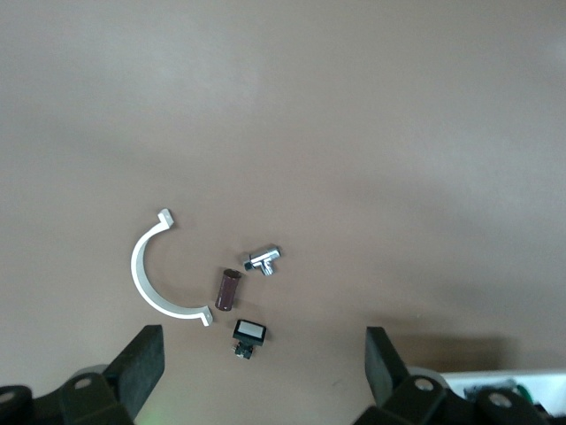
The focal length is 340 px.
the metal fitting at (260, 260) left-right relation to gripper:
left
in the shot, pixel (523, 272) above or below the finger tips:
above
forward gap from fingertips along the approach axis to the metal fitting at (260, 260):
0.361 metres
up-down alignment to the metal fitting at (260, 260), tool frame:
0.038 metres down
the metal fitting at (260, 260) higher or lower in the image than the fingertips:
higher
